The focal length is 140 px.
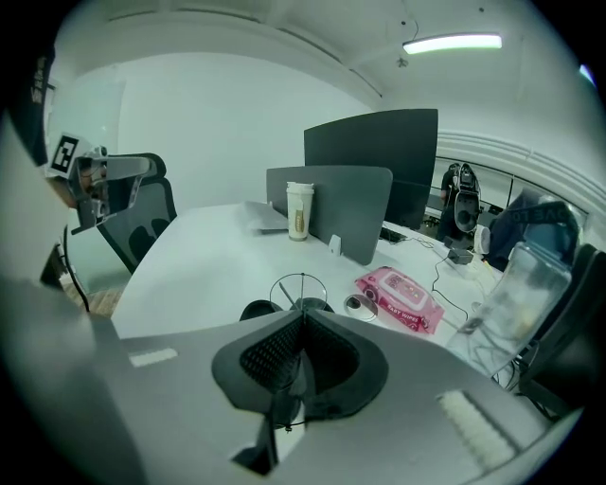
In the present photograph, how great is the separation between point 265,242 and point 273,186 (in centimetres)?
45.3

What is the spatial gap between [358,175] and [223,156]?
149.7cm

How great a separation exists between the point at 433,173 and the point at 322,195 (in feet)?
1.108

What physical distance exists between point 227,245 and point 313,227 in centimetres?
30.4

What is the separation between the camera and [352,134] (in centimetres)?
44.9

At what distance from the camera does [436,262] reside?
40.3 cm

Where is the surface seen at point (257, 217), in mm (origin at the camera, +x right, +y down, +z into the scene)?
(-195, -89, 541)

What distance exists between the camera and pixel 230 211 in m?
0.805

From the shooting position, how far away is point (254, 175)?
55.40 inches

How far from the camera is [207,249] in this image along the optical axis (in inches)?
15.56

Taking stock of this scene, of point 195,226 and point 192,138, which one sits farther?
point 192,138

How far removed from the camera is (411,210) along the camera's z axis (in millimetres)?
382

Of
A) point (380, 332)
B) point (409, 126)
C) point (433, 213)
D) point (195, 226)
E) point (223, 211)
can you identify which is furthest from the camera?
point (433, 213)

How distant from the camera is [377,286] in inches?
10.10

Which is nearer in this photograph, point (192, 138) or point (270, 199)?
point (270, 199)

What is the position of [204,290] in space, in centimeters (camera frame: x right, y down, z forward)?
(-21.2, 10.6, 25.3)

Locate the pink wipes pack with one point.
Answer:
[399, 296]

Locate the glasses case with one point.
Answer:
(255, 311)

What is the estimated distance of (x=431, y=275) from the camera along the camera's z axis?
33.8cm
